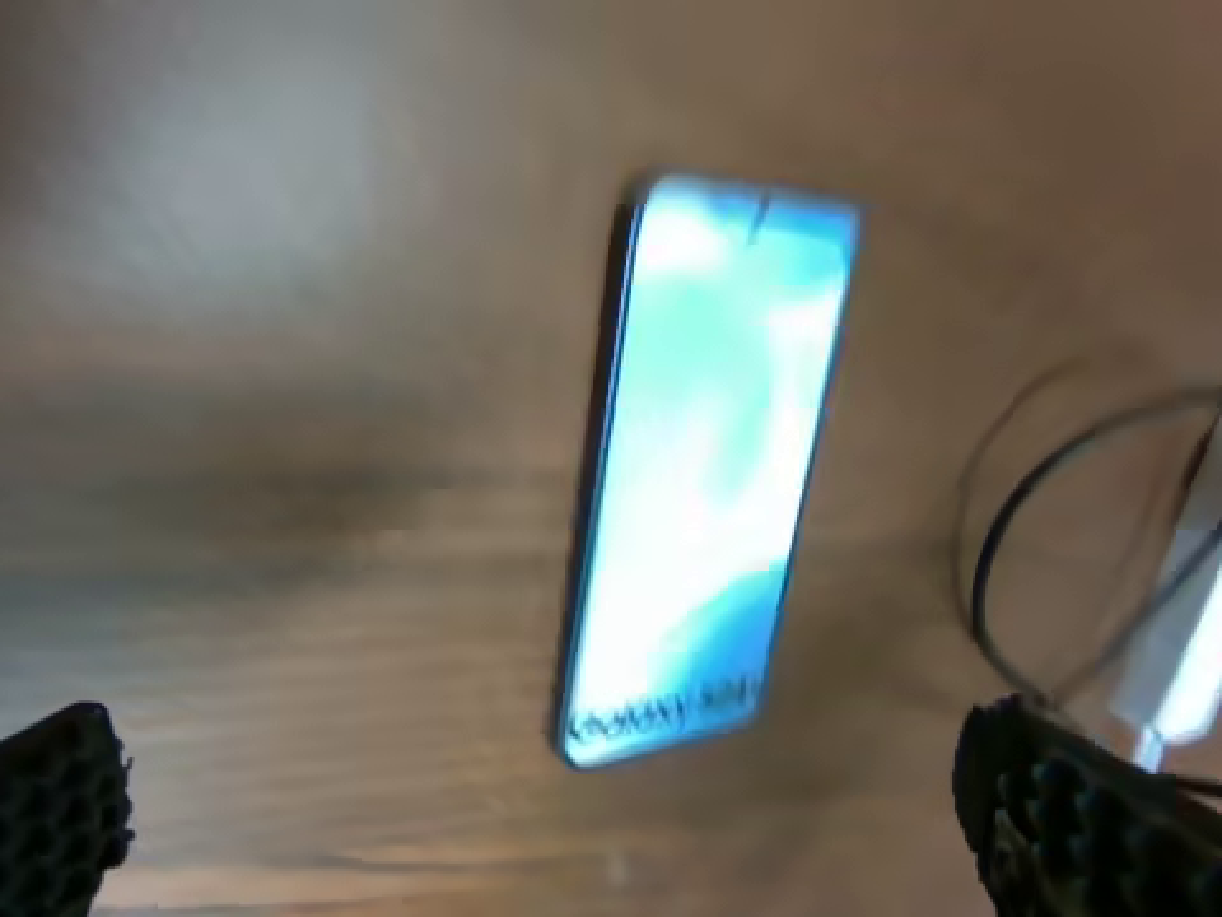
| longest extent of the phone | 6.5 in |
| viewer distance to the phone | 8.4 in |
